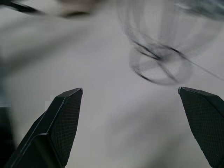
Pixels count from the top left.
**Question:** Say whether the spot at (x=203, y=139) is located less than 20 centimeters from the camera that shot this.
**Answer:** Yes

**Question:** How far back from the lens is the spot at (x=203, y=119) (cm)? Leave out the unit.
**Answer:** 7.5

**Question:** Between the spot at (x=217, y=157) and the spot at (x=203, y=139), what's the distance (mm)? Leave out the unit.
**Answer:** 11

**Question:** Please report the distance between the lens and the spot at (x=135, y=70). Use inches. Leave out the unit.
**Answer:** 12.1

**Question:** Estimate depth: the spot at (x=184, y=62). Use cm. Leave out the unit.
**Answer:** 30.8

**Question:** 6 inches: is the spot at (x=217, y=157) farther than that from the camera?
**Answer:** No

